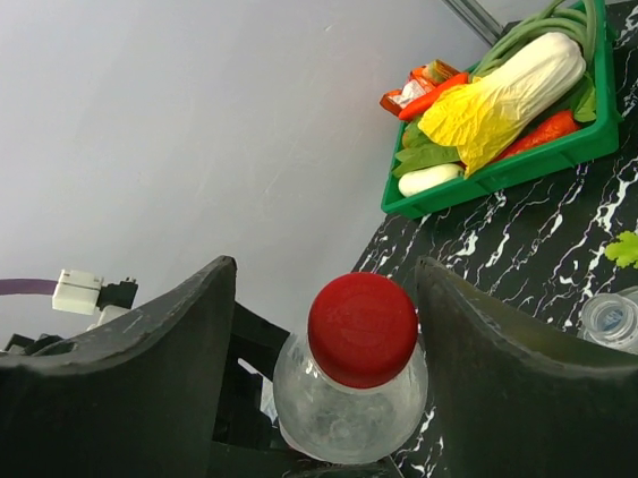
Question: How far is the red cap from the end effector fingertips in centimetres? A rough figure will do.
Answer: 3

